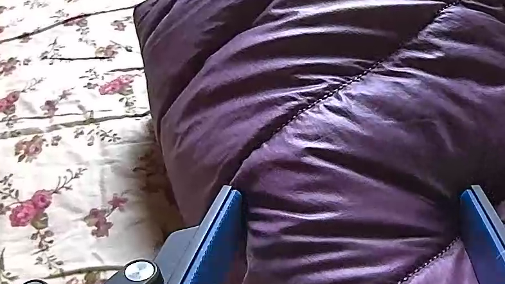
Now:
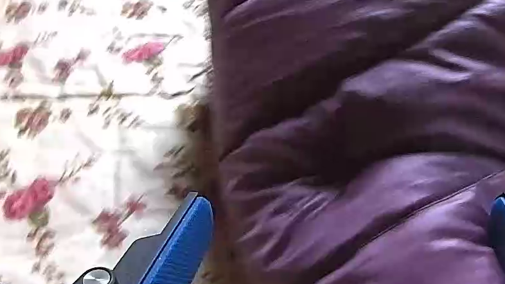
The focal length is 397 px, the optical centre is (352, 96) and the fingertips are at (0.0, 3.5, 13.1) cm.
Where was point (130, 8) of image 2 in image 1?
[101, 52]
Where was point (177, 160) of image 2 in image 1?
[148, 163]
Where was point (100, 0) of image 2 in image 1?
[75, 49]
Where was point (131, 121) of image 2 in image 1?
[110, 138]
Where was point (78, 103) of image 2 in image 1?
[66, 130]
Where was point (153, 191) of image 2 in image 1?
[132, 189]
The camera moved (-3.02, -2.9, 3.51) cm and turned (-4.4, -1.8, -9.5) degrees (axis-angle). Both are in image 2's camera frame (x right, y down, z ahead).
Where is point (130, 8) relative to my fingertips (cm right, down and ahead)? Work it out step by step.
In image 1: (101, 52)
Lens distortion: too large to triangulate
Depth ≈ 25.0 cm
Right of the camera ≈ -16.1 cm
Down from the camera ≈ -6.4 cm
Offset = (right, down, depth) − fingertips = (-16.1, -6.4, 25.0) − (0.0, 3.5, 13.1) = (-16.1, -9.9, 11.9) cm
Would the fingertips close on that exact spot? no
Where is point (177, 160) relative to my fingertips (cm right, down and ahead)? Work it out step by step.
In image 1: (148, 163)
Lens distortion: large, but it has little effect on this depth
Without the rotation = (148, 163) rotated by (4.4, 1.8, 9.5) degrees = (159, 99)
Parallax in y = 99 − 160 = -61 px
Pixels from centre = 99 − 96 = 3 px
Depth = (focal length × move down − pixels from centre × move ahead) ÷ parallax = (397 × (-2.9) − 3 × 3.51) ÷ (-61) = (-1151.3 − 10.53) ÷ (-61) = -1161.83 ÷ (-61) = 19.0 cm
Right of the camera ≈ -9.1 cm
Down from the camera ≈ 3.3 cm
Offset = (right, down, depth) − fingertips = (-9.1, 3.3, 19.0) − (0.0, 3.5, 13.1) = (-9.1, -0.2, 5.9) cm
Would the fingertips close on that exact spot? no
